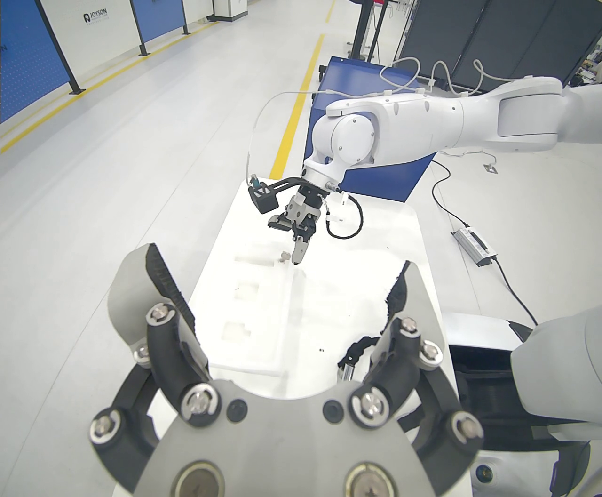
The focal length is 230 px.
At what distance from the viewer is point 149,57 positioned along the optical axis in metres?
3.162

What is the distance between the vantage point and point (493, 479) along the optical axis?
51.0 cm

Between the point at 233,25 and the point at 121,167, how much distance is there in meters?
5.180

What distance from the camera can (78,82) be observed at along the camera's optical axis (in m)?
2.505

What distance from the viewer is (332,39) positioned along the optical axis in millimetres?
4196

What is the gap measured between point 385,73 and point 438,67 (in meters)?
3.482

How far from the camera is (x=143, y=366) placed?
79mm

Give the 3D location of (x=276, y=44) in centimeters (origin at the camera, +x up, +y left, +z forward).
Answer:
(367.6, 19.7, 380.4)

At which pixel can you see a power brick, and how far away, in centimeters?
[475,245], 143.1 centimeters

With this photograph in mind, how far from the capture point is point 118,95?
238.9cm

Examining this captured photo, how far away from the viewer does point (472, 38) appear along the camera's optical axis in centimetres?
273.0

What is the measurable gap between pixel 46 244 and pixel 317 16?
6880mm

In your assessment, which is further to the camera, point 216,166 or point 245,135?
point 245,135

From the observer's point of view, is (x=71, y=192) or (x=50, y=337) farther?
(x=71, y=192)

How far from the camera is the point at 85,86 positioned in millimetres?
2491

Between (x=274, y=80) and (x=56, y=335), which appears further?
(x=274, y=80)

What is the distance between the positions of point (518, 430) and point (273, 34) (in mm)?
6174

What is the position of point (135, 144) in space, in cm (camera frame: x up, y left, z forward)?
(92.2, 130.0, 185.8)
